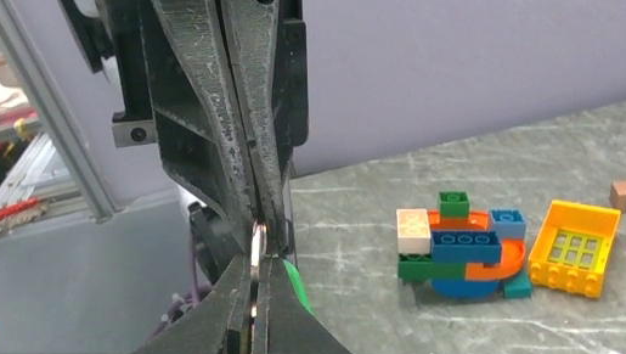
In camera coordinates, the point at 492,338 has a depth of 0.492 metres.
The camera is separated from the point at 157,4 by 0.160 metres.
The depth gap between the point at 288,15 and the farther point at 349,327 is 0.332 metres.
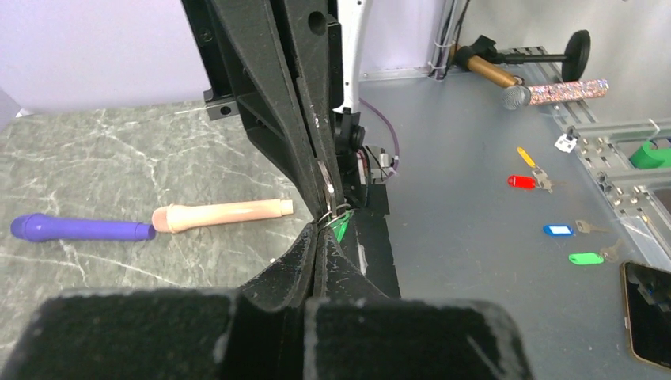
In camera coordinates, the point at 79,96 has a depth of 0.808 metres.
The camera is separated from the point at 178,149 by 0.707 metres.
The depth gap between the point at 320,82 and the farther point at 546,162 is 0.500 metres.
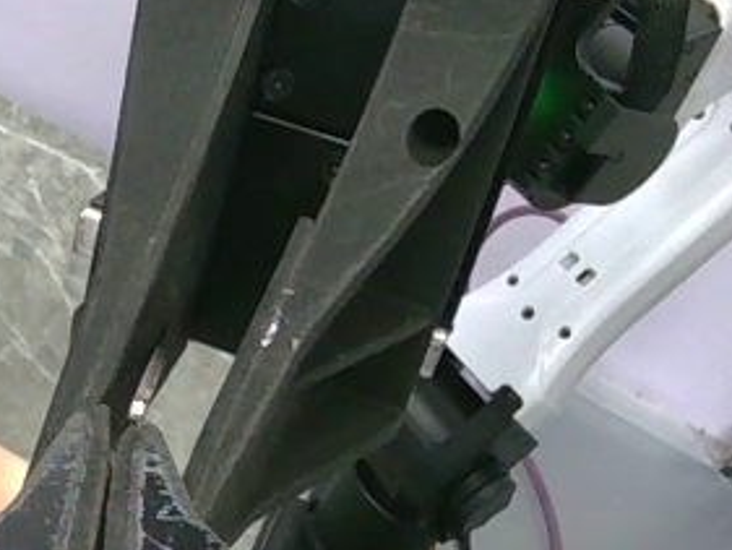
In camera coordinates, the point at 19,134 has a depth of 0.783 metres.
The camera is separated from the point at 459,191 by 0.193 metres.
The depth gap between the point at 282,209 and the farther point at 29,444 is 0.370 metres.
